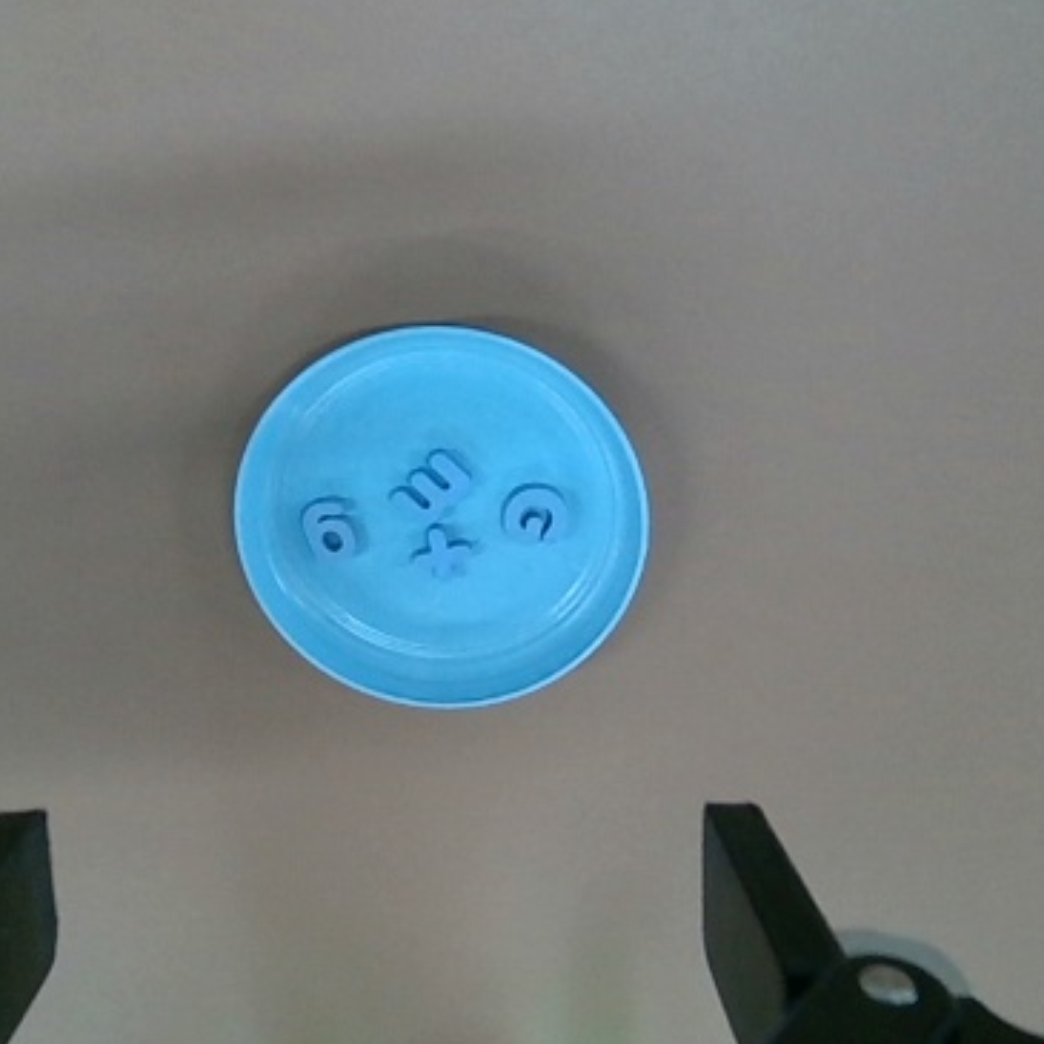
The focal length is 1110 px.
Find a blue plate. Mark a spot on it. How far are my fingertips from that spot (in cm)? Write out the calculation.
Where the fingertips would meet: at (376, 825), depth ≈ 16.4 cm
Blue plate: at (439, 496), depth ≈ 53.8 cm
Ahead = object depth - fingertip depth = 53.8 - 16.4 = 37.4 cm
Right of the fingertips ≈ 0.6 cm
Down from the fingertips ≈ -2.4 cm
Straight-line distance = sqrt(ahead^2 + right^2 + down^2) = sqrt(37.4^2 + 0.6^2 + (-2.4)^2) = 37.5 cm
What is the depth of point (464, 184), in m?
0.50
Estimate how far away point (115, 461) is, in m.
0.55
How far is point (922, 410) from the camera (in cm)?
52.0
